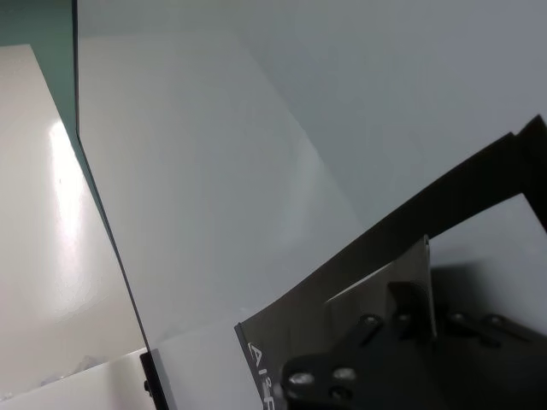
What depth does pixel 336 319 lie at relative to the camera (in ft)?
0.76

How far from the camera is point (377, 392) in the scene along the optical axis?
11.1 cm

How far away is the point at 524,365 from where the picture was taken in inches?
4.82

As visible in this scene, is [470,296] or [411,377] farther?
[470,296]

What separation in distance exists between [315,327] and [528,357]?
0.13 m

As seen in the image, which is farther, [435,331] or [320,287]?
[320,287]

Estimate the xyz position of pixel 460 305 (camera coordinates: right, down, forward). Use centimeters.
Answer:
(5.6, 2.9, 16.4)

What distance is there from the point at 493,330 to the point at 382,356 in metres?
0.03

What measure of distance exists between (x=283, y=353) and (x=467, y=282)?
157 mm

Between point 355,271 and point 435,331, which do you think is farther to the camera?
point 355,271

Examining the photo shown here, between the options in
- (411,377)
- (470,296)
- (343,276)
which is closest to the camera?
(411,377)

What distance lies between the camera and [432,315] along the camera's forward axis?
0.15 metres

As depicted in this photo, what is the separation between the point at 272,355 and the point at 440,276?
0.17 m

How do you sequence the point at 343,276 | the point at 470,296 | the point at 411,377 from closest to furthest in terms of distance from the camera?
the point at 411,377 → the point at 470,296 → the point at 343,276

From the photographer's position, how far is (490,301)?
0.515 feet

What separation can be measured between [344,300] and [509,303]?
0.08m

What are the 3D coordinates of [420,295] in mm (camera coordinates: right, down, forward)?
(43, 26, 161)

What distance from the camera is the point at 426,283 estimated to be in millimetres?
159

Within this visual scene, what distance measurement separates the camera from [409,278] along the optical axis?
6.74 inches

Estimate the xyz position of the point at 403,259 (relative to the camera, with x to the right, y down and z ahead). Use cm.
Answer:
(4.2, 1.6, 17.8)

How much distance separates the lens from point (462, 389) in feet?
0.36

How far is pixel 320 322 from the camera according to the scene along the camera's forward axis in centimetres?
24.6

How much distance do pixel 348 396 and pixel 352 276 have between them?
0.11 metres
